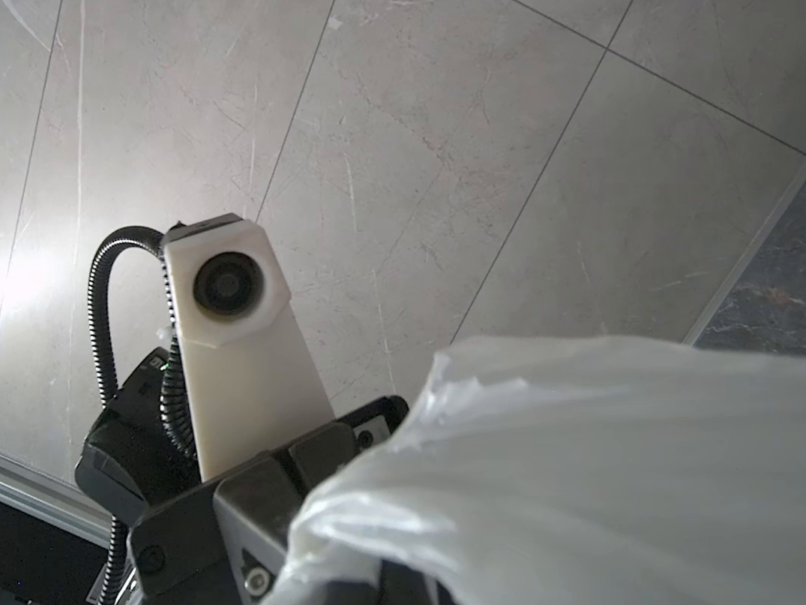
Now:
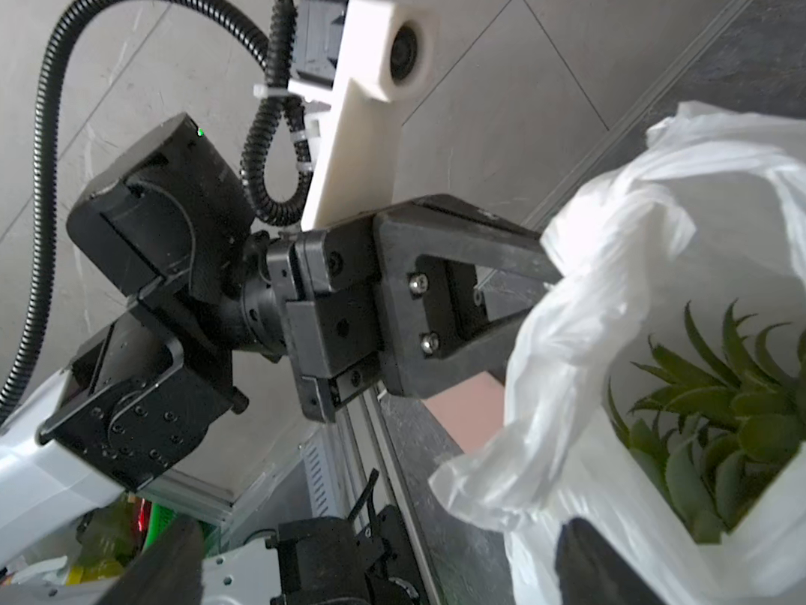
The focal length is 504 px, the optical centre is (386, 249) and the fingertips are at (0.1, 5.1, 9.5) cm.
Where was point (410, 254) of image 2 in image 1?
[237, 543]
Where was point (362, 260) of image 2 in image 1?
[211, 540]
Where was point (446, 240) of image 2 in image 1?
[252, 533]
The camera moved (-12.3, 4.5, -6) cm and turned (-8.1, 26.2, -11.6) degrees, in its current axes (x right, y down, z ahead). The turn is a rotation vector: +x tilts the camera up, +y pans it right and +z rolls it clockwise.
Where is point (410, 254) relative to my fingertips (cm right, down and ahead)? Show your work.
Match in image 1: (237, 543)
Lens distortion: small
Without the rotation = (237, 543) rotated by (8.1, -26.2, 11.6) degrees = (-122, 460)
Shift in x = -122 − 410 = -532 px
Pixels from centre = -122 − 386 = -508 px
Depth = (focal length × move right − pixels from centre × move ahead) ÷ shift = (504 × (-12.3) − (-508) × (-6)) ÷ (-532) = (-6199.2 − 3048) ÷ (-532) = -9247.2 ÷ (-532) = 17.4 cm
Right of the camera = (x − centre x) × depth ÷ focal length = (410 − 386) × 17.4 ÷ 504 = 0.8 cm
Down from the camera = (y − centre y) × depth ÷ focal length = (254 − 249) × 17.4 ÷ 504 = 0.2 cm
Offset = (right, down, depth) − fingertips = (0.8, 0.2, 17.4) − (0.1, 5.1, 9.5) = (0.7, -4.9, 7.9) cm
Is that point where the fingertips would close? no
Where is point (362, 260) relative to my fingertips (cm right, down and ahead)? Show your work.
Match in image 1: (211, 540)
Lens distortion: small
Without the rotation = (211, 540) rotated by (8.1, -26.2, 11.6) degrees = (-166, 457)
Shift in x = -166 − 362 = -528 px
Pixels from centre = -166 − 386 = -552 px
Depth = (focal length × move right − pixels from centre × move ahead) ÷ shift = (504 × (-12.3) − (-552) × (-6)) ÷ (-528) = (-6199.2 − 3312) ÷ (-528) = -9511.2 ÷ (-528) = 18.0 cm
Right of the camera = (x − centre x) × depth ÷ focal length = (362 − 386) × 18.0 ÷ 504 = -0.9 cm
Down from the camera = (y − centre y) × depth ÷ focal length = (260 − 249) × 18.0 ÷ 504 = 0.4 cm
Offset = (right, down, depth) − fingertips = (-0.9, 0.4, 18.0) − (0.1, 5.1, 9.5) = (-1.0, -4.7, 8.5) cm
Is that point where the fingertips would close? no
